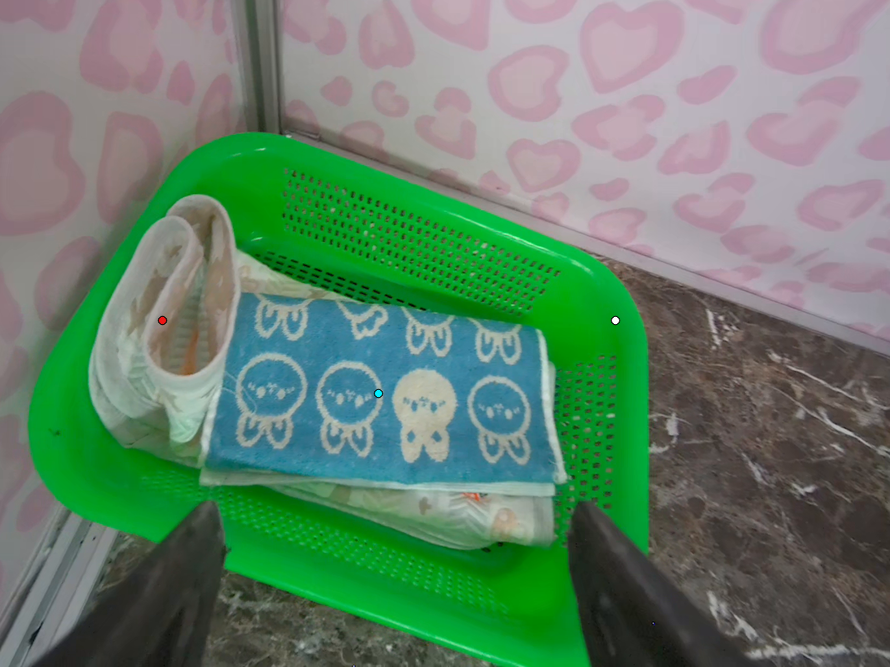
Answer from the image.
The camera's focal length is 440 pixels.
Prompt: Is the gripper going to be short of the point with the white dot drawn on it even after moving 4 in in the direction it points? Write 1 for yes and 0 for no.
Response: 1

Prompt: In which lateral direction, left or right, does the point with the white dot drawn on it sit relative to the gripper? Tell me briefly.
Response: It's right for the point with the white dot drawn on it.

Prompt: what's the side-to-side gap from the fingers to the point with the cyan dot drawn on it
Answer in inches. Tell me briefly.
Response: Best guess: 0.3 in left.

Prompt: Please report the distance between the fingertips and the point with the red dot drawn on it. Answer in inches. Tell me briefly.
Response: 8.7 in in a straight line.

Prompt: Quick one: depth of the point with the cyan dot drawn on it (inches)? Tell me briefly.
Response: The point with the cyan dot drawn on it sits about 13.2 in away.

